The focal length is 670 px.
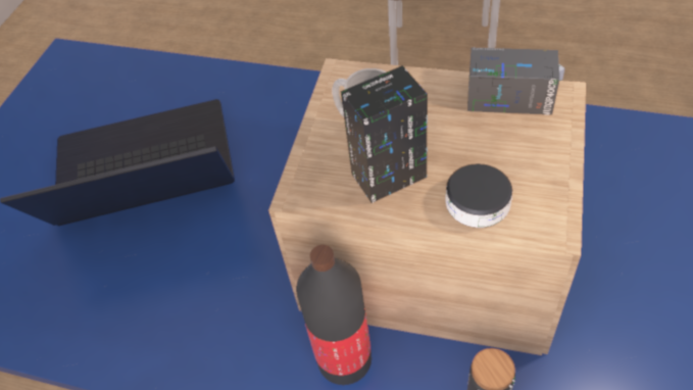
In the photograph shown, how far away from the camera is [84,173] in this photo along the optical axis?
4.492ft

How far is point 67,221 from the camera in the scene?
1.293 metres

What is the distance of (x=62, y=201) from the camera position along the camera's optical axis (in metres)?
1.167

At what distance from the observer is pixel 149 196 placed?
50.20 inches

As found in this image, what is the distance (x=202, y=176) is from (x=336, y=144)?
0.355 m

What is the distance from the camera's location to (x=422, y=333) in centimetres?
110.2

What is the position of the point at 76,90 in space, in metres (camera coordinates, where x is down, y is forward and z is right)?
(-0.240, 1.545, -0.621)

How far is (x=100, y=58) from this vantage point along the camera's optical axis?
1607 mm

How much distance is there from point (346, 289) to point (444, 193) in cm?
18.5

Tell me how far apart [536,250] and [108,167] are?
0.901 m

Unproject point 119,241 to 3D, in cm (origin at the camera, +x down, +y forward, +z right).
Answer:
(8.7, 127.3, -42.6)

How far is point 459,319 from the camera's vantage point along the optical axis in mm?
1033

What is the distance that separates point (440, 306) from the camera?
1.016 m

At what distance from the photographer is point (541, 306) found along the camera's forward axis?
94.8 centimetres

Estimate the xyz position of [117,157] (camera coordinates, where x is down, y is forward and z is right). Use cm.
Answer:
(-7.7, 138.7, -47.0)

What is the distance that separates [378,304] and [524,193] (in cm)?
30.0

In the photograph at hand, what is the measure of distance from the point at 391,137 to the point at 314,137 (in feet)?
0.641
